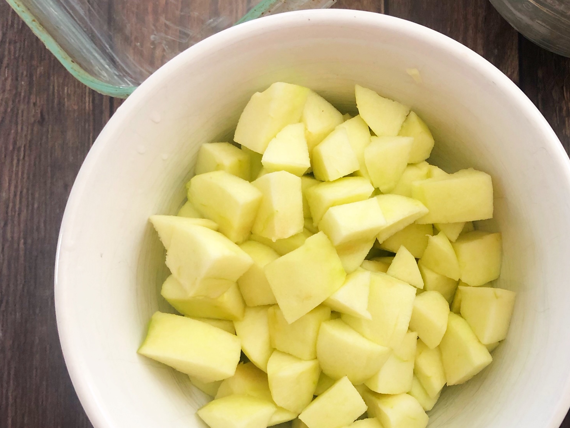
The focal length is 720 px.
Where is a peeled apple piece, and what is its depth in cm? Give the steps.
Location: (191, 347)
Edge pixels: (147, 332), (238, 361)
Apparent size = √((238 − 147)² + (361 − 332)²) = 96 px
Physical size ≈ 3.4 cm
Distance from the camera = focal length × physical size ÷ apparent size = 720 × 3.4 ÷ 96 = 25.5 cm
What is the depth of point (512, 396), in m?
0.259
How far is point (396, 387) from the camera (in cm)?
27.0
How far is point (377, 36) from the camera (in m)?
0.250
